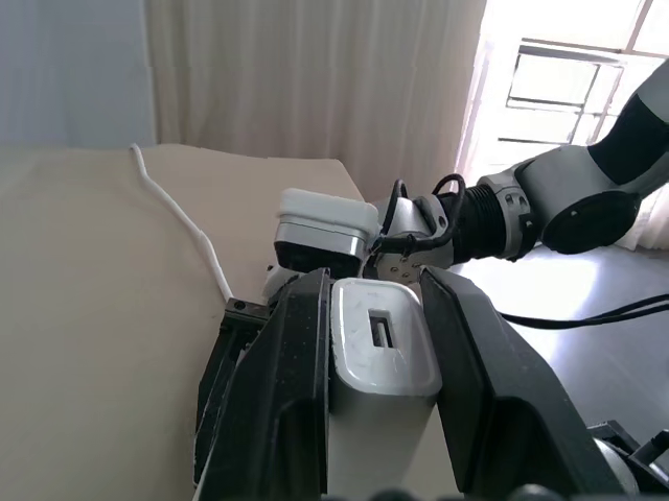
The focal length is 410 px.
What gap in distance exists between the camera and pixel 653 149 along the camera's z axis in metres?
0.257

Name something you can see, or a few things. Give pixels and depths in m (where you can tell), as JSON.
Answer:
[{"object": "window", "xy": [564, 94]}, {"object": "charger", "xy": [382, 356], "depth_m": 0.081}]

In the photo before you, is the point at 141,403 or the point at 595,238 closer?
the point at 141,403

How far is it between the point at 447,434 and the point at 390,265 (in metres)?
0.199

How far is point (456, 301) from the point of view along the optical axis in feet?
0.256

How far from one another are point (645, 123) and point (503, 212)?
3.90 inches

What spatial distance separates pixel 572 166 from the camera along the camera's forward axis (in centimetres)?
28.8

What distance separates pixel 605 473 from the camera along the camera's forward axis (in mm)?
54

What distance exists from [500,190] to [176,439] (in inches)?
10.24

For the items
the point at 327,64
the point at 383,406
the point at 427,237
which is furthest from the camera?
the point at 327,64

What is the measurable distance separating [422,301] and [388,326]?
1.2cm

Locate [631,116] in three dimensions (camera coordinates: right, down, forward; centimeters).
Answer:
(19.2, -8.8, 26.3)

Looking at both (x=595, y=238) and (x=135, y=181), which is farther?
(x=135, y=181)

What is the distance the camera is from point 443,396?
0.253ft

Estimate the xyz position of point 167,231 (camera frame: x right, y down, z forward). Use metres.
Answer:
(-0.153, -0.020, 0.377)

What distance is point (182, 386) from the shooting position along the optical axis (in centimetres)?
22.6

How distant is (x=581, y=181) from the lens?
0.925ft

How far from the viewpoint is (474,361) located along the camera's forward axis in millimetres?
65
